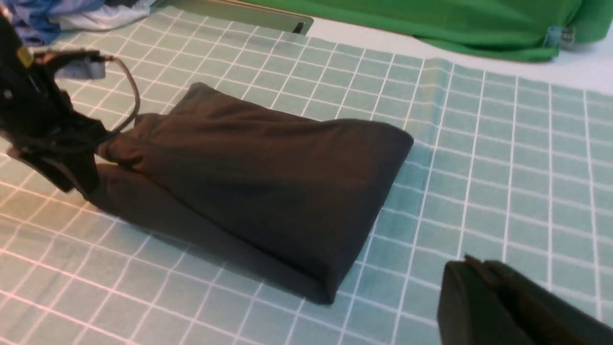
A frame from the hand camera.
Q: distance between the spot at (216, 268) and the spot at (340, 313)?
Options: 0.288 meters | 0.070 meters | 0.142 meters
0.142 meters

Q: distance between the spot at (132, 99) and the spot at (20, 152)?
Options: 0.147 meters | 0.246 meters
0.246 meters

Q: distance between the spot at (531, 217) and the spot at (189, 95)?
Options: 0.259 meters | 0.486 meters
0.486 meters

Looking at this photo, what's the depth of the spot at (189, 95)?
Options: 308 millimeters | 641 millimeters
641 millimeters

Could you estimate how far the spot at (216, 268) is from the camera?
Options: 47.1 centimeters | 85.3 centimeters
47.1 centimeters

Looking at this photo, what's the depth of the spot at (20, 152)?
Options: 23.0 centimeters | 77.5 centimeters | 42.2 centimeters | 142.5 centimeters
42.2 centimeters

